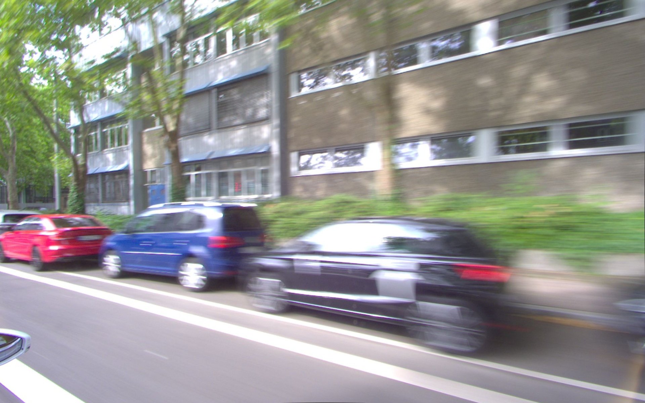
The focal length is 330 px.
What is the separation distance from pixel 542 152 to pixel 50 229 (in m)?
14.8

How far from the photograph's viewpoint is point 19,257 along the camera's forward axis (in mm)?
9160

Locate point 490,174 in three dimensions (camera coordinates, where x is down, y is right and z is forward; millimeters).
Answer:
(-1143, 5979, 11757)

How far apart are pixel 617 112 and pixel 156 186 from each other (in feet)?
78.7

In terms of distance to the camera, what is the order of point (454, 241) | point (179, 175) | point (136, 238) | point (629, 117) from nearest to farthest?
1. point (454, 241)
2. point (136, 238)
3. point (629, 117)
4. point (179, 175)

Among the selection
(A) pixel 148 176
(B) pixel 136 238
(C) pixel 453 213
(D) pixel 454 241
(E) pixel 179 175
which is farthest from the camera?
(A) pixel 148 176

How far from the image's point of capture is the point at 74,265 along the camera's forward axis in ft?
30.3

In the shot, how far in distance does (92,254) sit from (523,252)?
1041cm

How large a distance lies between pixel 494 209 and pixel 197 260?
6584 millimetres

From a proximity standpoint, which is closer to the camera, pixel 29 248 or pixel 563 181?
pixel 29 248

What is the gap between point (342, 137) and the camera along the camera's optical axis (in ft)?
48.8

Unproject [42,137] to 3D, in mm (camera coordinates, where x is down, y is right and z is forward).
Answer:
(-6493, -27192, 31941)

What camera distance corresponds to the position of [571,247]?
6179 millimetres

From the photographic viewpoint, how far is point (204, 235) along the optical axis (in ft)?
20.1

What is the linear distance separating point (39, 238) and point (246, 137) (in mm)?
10259

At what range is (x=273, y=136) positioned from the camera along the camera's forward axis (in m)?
16.3

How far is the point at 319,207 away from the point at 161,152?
53.9 feet

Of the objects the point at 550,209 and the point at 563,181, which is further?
the point at 563,181

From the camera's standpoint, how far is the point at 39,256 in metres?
8.40

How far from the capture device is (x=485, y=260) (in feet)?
11.3

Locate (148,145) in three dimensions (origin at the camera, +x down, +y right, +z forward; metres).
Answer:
(-4.12, -12.10, 22.92)

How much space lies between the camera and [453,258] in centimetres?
357

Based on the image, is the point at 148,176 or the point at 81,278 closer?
the point at 81,278
